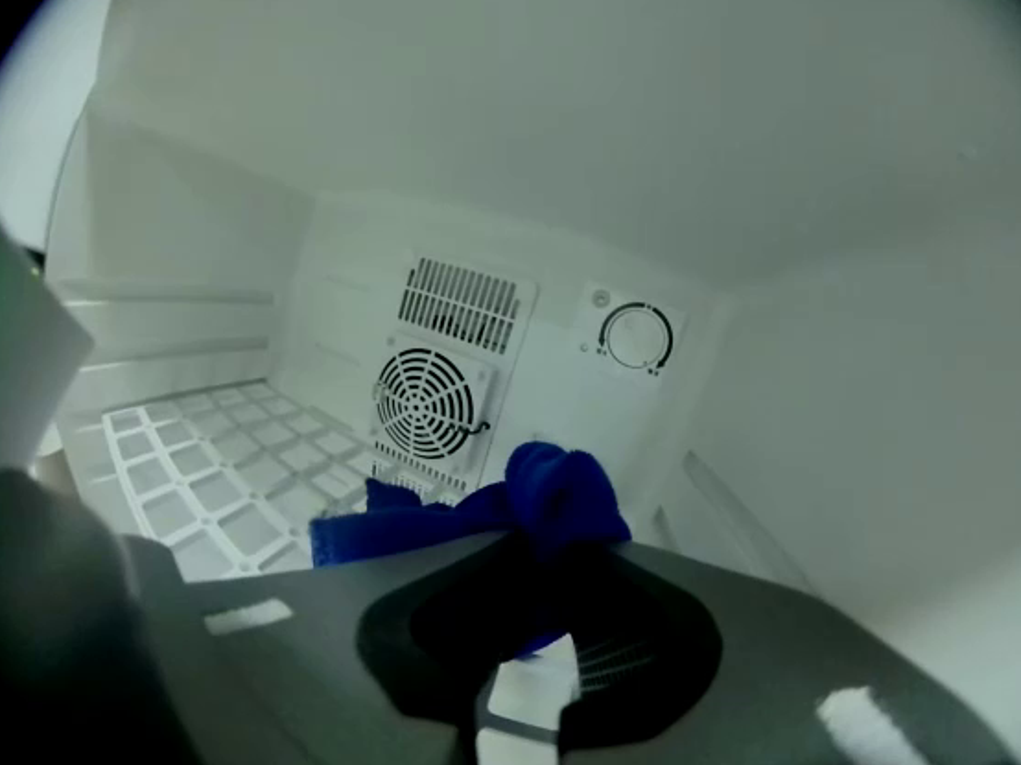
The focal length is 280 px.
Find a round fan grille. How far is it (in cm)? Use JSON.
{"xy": [432, 402], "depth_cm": 18.1}
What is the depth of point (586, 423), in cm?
18.0
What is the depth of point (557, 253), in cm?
16.4
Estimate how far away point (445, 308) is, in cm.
18.2
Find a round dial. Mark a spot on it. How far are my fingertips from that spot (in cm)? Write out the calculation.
Where the fingertips would meet: at (531, 524), depth ≈ 10.7 cm
Round dial: at (636, 334), depth ≈ 16.7 cm
Forward = object depth - fingertip depth = 16.7 - 10.7 = 6.0 cm
Right of the fingertips ≈ 6.2 cm
Down from the fingertips ≈ -9.0 cm
Total distance = √(forward² + right² + down²) = √(6.0² + 6.2² + (-9.0)²) = 12.5 cm
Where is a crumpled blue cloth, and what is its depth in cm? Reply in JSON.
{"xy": [550, 493], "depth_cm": 9.9}
